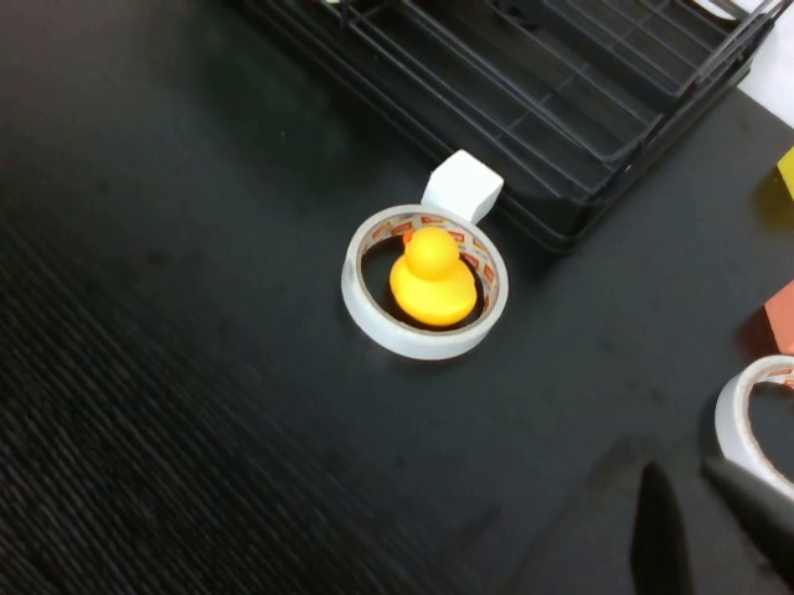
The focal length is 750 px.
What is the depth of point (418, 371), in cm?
40.9
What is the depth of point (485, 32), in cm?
56.4
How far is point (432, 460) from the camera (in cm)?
38.4
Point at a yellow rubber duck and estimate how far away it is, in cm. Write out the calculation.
Location: (431, 284)
Opposite edges: (408, 236), (453, 323)
Size in the image = √((453 - 408)² + (323 - 236)²) = 98 px
Physical size ≈ 5.4 cm
Distance = focal length × physical size / size in the image = 750 × 5.4 / 98 = 41.3 cm
